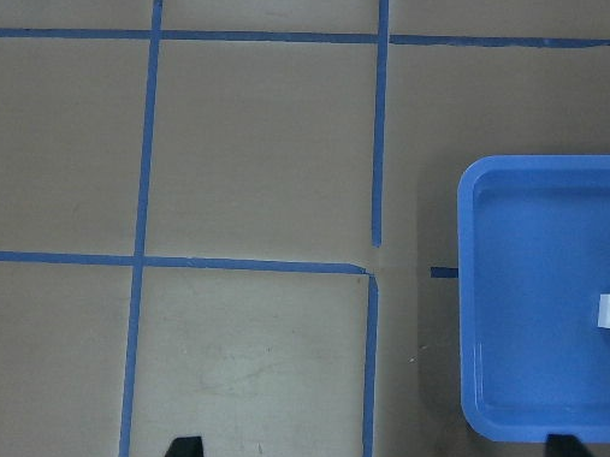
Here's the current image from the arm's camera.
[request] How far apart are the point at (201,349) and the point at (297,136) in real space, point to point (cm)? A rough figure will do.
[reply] 24cm
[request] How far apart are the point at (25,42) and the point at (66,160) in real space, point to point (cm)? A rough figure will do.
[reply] 14cm
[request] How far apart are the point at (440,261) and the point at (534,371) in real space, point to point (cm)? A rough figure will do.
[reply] 14cm
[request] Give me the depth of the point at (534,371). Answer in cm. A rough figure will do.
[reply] 52cm
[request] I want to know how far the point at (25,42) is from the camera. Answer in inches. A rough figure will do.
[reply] 24in
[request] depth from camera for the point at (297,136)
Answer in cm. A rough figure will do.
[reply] 58cm
